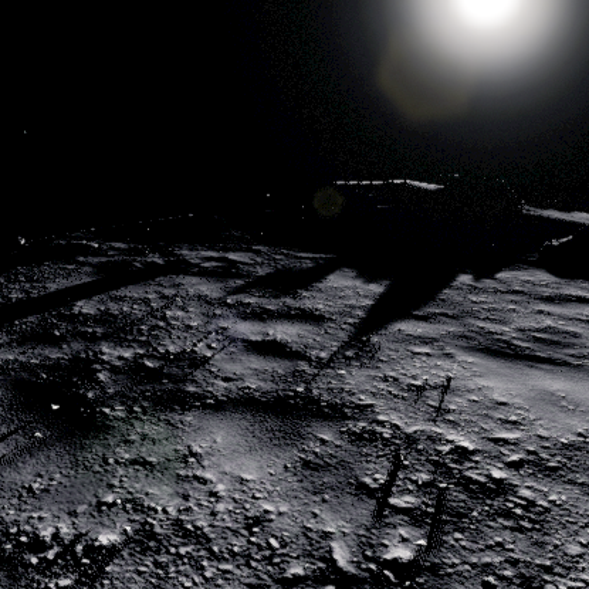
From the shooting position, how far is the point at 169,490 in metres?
2.49

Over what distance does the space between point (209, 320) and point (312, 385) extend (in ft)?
6.28

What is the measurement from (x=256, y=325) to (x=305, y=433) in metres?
2.21

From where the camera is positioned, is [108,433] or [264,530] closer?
[264,530]

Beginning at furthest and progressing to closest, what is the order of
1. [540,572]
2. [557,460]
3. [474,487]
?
[557,460], [474,487], [540,572]

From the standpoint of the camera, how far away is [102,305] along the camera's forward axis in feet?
18.6

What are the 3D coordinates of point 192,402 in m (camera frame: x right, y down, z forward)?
(-0.77, 0.81, 3.48)

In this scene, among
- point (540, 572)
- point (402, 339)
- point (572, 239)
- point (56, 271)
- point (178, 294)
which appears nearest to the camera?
point (540, 572)

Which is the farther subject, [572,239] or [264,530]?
[572,239]

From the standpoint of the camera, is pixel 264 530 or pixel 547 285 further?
pixel 547 285

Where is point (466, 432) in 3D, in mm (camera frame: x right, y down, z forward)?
(1120, 895, 3079)

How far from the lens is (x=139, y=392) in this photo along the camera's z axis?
363cm

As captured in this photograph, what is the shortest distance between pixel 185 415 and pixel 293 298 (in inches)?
122

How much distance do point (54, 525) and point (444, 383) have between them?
9.37ft

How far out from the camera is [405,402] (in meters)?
3.49

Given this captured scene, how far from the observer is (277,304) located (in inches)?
234

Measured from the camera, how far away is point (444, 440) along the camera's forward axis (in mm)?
2985

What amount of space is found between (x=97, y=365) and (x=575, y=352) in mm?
4598

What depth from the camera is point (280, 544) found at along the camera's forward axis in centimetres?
214

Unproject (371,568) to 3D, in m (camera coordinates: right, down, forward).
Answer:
(0.32, 1.15, 2.03)

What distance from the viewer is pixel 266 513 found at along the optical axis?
2339mm

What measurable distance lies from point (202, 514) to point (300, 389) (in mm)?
1518

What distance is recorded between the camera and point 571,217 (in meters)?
16.8
